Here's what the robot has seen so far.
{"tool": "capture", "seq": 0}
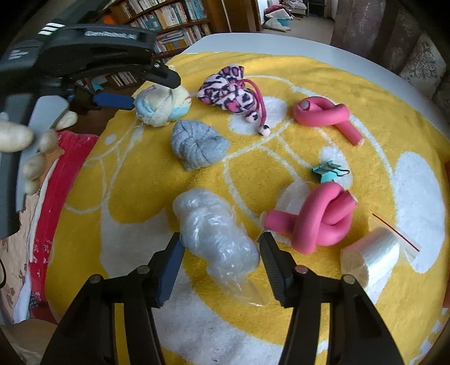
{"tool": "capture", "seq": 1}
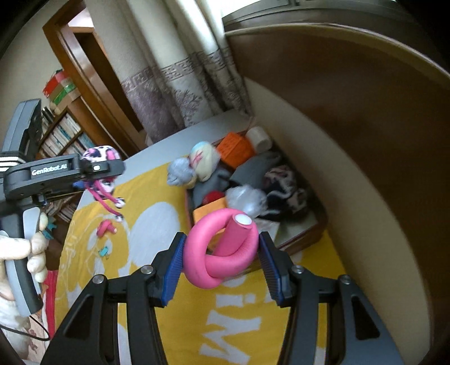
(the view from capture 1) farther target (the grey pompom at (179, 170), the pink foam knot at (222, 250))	the grey pompom
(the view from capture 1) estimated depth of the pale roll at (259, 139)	28.7 centimetres
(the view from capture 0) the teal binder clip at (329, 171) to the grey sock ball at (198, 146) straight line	11.2 centimetres
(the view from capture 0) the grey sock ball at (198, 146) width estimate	4.2 centimetres
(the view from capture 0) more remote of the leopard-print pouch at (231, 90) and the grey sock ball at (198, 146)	the leopard-print pouch
